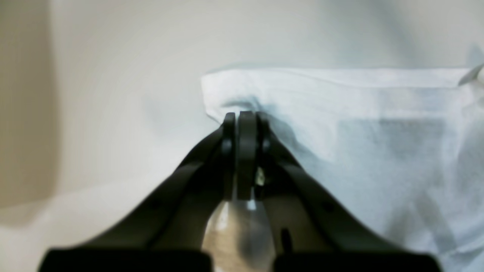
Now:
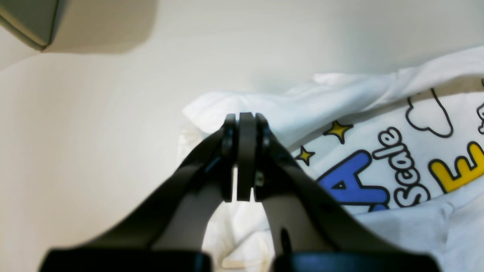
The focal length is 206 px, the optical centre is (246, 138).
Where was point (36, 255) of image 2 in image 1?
out of view
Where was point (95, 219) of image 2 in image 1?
out of view
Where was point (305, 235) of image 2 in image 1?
on the gripper
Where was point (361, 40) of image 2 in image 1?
out of view
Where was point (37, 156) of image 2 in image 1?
out of view
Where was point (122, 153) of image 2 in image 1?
out of view
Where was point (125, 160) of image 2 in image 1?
out of view
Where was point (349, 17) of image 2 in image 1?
out of view
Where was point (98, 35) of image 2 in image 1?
out of view
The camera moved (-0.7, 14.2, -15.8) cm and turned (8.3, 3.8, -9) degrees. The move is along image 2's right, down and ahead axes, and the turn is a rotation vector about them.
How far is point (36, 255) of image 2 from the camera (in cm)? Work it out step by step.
Same point in image 1: out of view, so can't triangulate
Estimated depth ≈ 21.8 cm
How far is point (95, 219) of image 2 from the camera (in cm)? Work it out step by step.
Same point in image 1: out of view, so can't triangulate
Estimated depth ≈ 22.3 cm
